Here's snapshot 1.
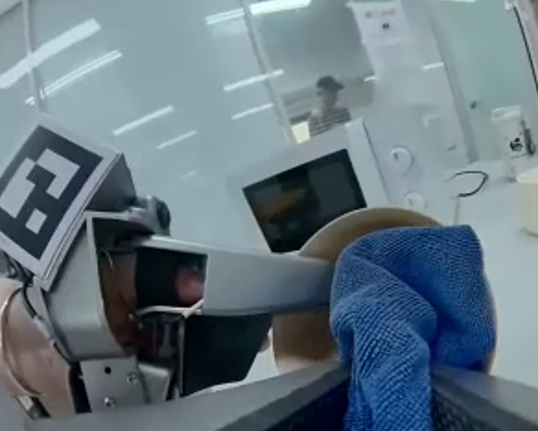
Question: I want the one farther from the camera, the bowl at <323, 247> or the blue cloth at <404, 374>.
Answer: The bowl

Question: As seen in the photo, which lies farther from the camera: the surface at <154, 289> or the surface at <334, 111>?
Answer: The surface at <334, 111>

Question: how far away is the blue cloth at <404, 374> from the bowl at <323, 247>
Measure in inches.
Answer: ~3.8 inches

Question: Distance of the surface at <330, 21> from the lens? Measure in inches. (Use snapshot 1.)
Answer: ~48.6 inches

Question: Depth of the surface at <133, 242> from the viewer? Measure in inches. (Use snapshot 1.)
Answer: ~5.3 inches

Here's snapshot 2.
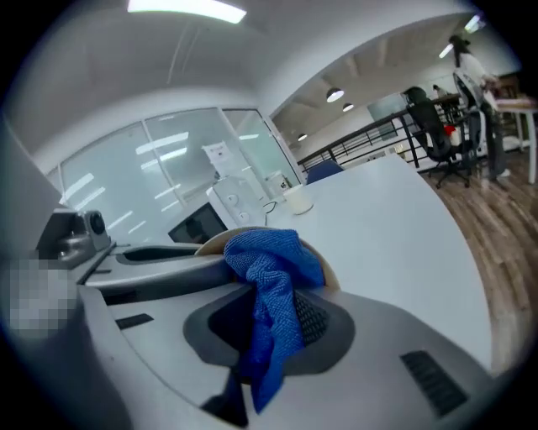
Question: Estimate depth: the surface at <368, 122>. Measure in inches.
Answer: ~116.9 inches

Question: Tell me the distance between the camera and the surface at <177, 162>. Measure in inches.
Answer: ~43.1 inches

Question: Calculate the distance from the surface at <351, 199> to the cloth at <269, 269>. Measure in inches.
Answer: ~14.1 inches

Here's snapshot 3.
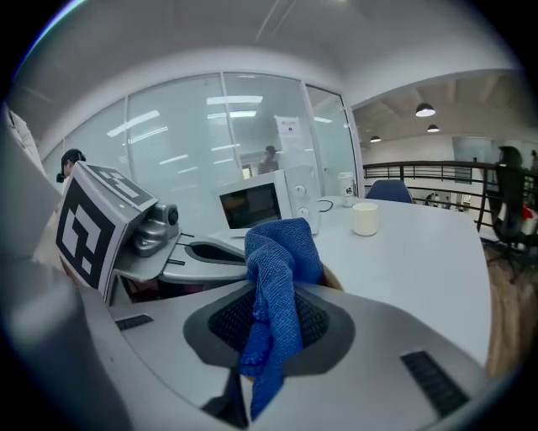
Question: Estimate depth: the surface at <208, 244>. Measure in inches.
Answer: ~5.3 inches

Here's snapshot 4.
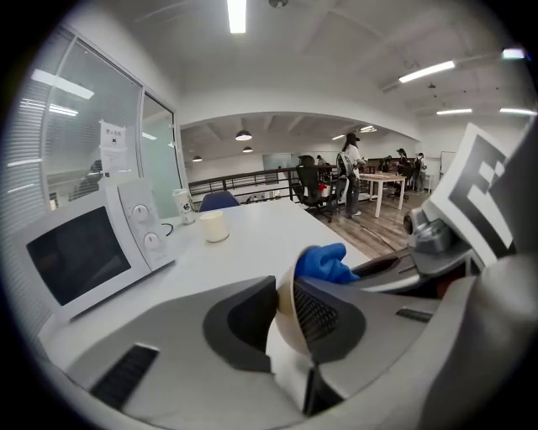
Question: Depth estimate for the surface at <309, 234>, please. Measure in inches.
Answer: ~16.0 inches

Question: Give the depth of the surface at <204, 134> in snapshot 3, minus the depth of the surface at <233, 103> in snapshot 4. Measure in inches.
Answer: -31.2 inches

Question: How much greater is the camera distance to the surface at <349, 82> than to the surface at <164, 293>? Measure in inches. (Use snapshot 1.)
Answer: ~44.7 inches

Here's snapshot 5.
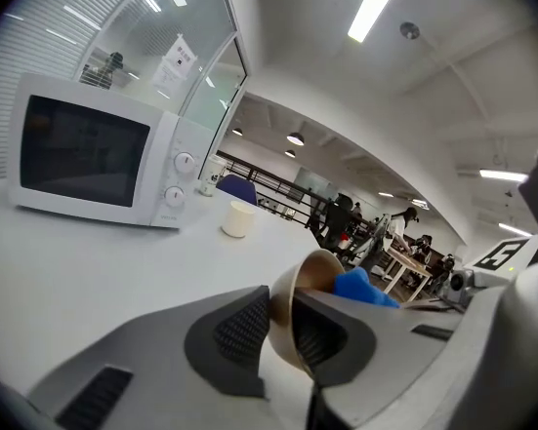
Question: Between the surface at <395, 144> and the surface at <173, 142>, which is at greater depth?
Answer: The surface at <395, 144>

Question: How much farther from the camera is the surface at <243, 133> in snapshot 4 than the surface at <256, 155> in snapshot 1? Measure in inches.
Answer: 72.9 inches

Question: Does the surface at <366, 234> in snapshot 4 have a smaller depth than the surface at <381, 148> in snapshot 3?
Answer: Yes

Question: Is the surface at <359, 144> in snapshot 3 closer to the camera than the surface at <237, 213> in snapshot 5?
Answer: No

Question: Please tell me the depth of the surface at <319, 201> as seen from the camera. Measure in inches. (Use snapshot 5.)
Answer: ~98.9 inches

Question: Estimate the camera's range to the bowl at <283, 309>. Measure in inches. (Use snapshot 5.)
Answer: ~3.5 inches

